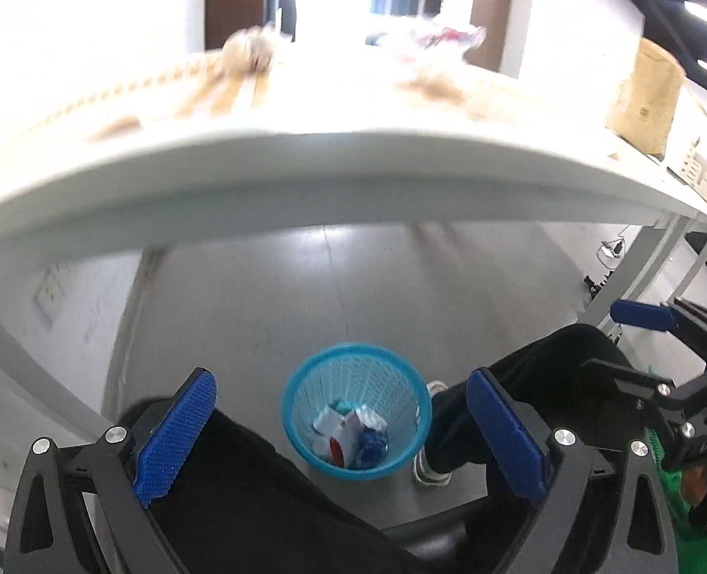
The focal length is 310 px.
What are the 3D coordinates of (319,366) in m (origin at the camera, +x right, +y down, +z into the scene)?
(-0.065, 0.155, 0.589)

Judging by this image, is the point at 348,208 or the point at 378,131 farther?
the point at 348,208

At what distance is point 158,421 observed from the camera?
70mm

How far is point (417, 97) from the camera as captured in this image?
18.4 centimetres

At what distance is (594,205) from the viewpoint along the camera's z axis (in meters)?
0.195

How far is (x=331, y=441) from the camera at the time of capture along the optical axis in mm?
587

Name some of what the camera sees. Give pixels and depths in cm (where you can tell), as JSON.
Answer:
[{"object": "white table", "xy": [336, 175], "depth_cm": 13.0}, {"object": "brown paper bag", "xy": [645, 99]}, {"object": "light blue mesh basket", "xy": [358, 411]}, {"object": "blurred crumpled brown paper ball", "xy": [248, 51], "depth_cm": 21.3}]

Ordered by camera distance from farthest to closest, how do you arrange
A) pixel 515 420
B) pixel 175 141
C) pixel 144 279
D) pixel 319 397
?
pixel 144 279, pixel 319 397, pixel 175 141, pixel 515 420

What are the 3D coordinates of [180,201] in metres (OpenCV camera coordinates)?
(-0.075, -0.038, 0.118)

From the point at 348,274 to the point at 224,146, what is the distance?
999 millimetres

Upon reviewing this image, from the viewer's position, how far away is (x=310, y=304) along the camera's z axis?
990 millimetres

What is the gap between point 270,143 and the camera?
0.111 metres

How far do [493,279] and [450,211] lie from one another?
3.702 feet

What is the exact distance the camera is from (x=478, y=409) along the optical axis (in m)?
0.099

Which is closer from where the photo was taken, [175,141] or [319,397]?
[175,141]

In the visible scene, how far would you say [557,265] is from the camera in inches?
51.48

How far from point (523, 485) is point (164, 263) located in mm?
1265

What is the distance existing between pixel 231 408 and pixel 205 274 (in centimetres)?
52.6
